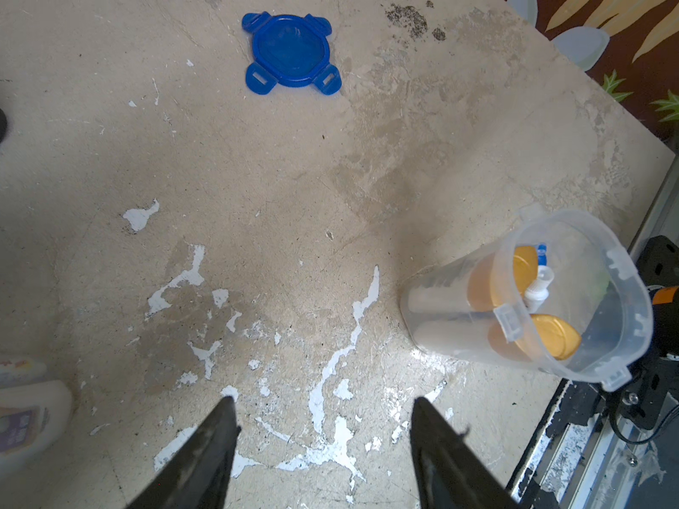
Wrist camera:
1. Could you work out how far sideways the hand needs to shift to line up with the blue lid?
Left 1.4 in.
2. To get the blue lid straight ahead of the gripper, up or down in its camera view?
Up.
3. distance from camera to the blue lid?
Roughly 12.6 in.
